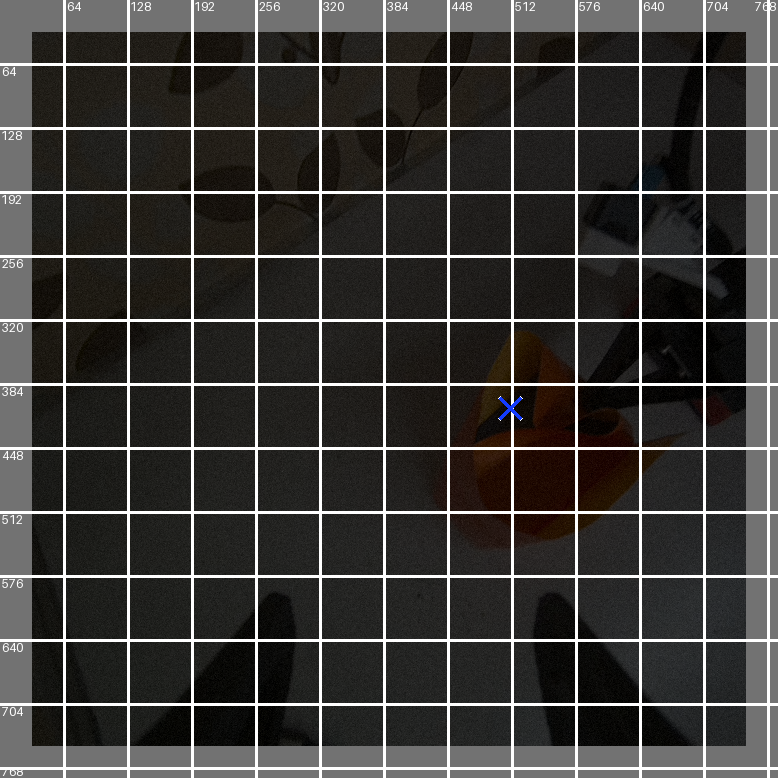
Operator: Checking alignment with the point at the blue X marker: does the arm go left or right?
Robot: I'm going with right.
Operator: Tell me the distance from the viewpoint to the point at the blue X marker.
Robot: 27.8 cm from the camera.
